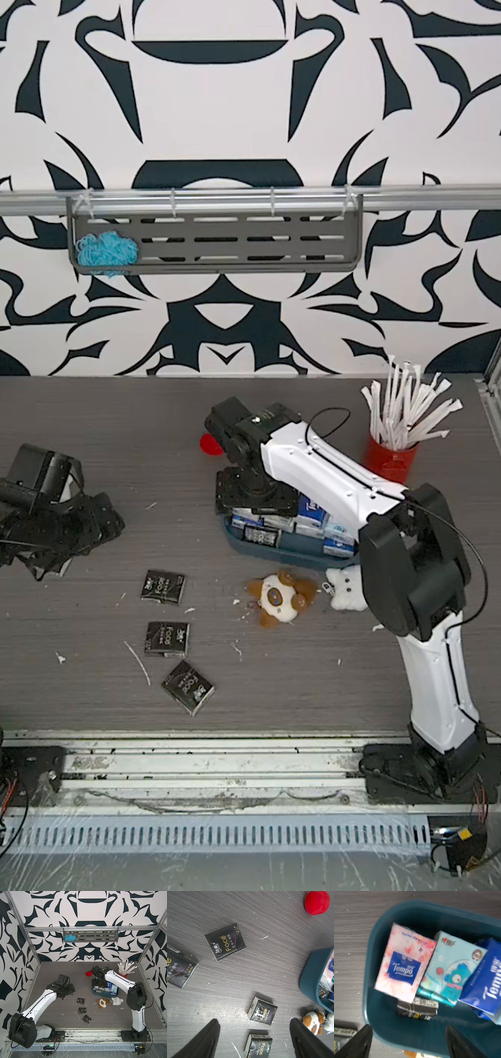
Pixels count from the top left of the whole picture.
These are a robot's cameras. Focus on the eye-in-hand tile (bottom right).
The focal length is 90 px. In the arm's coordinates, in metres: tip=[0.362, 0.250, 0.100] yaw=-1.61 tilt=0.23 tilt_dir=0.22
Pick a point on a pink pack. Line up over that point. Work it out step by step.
Pink pack: at (404, 963)
Going straight down, the gripper lands at: (414, 1004)
Error right in the image ≈ -0.010 m
Error up in the image ≈ 0.059 m
Image right, in the arm's axes = (cos(yaw), sin(yaw)) = (cos(-1.61), sin(-1.61)) = (-0.039, -0.999)
Image up, in the arm's axes = (-sin(yaw), cos(yaw)) = (0.999, -0.039)
Move = error right × image right + error up × image up = -0.010 × (-0.039, -0.999) + 0.059 × (0.999, -0.039) = (0.059, 0.008) m
Goal = tip + move = (0.362, 0.250) + (0.059, 0.008) = (0.421, 0.258) m
Distance to move = √(0.059² + 0.008²) = 0.060 m
Lined up already (within 0.02 m)? 0.060 ≥ 0.02, so no
